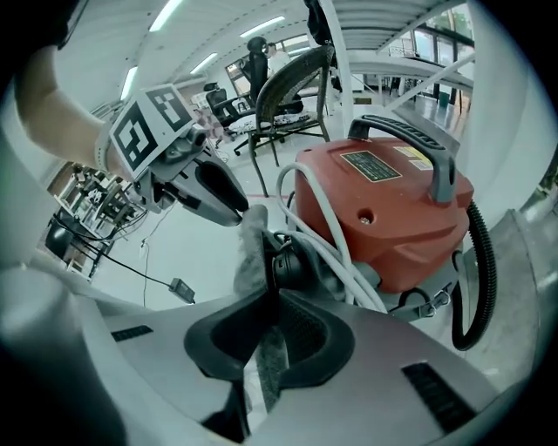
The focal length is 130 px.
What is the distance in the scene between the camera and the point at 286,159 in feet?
3.357

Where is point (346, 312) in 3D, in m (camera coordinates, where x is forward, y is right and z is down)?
(0.063, 0.040, 0.052)

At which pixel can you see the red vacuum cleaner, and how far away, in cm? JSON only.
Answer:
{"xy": [384, 209], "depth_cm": 8.1}

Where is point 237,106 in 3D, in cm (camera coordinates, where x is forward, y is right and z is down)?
(183.2, -72.2, -208.1)

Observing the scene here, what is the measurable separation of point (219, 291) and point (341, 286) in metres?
0.604

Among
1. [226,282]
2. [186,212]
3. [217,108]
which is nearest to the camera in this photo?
[226,282]

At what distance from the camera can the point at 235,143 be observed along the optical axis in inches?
65.41

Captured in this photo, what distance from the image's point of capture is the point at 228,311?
67mm

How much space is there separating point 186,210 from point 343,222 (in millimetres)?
1270

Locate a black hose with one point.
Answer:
(486, 280)

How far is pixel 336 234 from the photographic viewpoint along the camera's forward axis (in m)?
0.085

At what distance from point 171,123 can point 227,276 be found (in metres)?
0.616

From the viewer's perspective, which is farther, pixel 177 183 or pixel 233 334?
pixel 177 183

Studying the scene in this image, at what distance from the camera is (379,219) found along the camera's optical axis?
79 mm

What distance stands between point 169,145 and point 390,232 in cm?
22.4

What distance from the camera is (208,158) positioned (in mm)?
171

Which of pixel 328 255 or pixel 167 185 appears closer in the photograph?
pixel 328 255

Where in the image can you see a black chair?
(297, 87)

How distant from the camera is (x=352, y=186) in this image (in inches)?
3.95

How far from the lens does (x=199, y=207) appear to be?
6.17 inches
